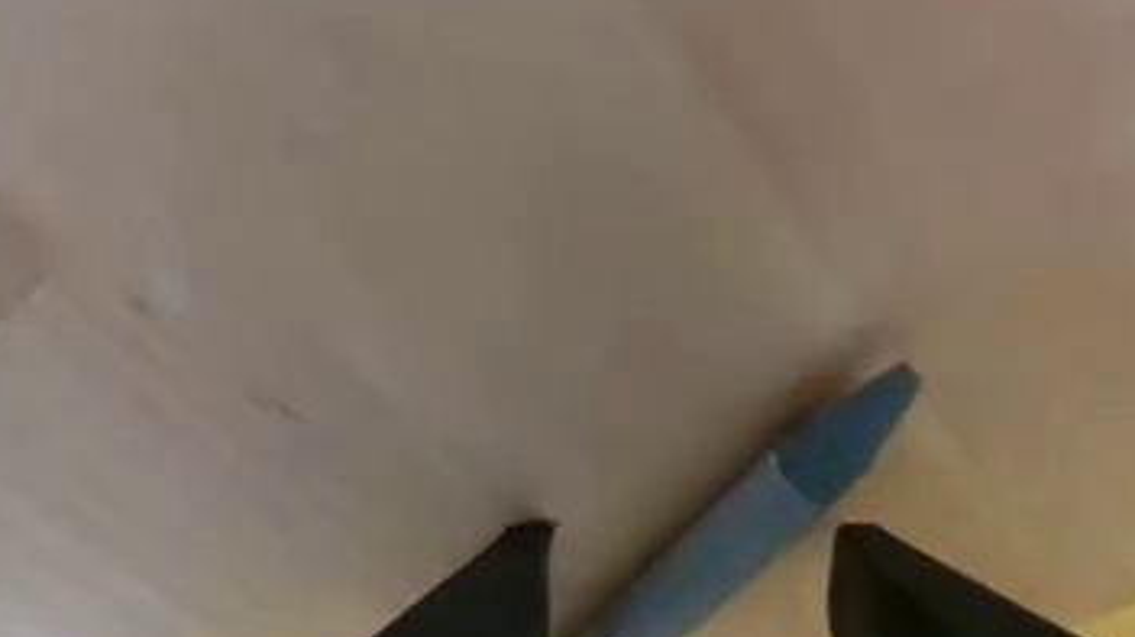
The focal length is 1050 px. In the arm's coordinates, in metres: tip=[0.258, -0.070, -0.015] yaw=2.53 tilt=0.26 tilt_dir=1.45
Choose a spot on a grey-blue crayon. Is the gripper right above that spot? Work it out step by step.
Grey-blue crayon: at (758, 509)
Going straight down, the gripper lands at: (687, 569)
Error right in the image ≈ 0.005 m
Error up in the image ≈ 0.011 m
Image right, in the arm's axes = (cos(yaw), sin(yaw)) = (cos(2.53), sin(2.53)) = (-0.819, 0.574)
Image up, in the arm's axes = (-sin(yaw), cos(yaw)) = (-0.574, -0.819)
Move = error right × image right + error up × image up = 0.005 × (-0.819, 0.574) + 0.011 × (-0.574, -0.819) = (-0.010, -0.006) m
Target = tip + move = (0.258, -0.070) + (-0.010, -0.006) = (0.248, -0.076) m
Length of the move = √((-0.010)² + (-0.006)²) = 0.012 m
Lined up (within 0.02 m)? 0.012 < 0.02, so yes
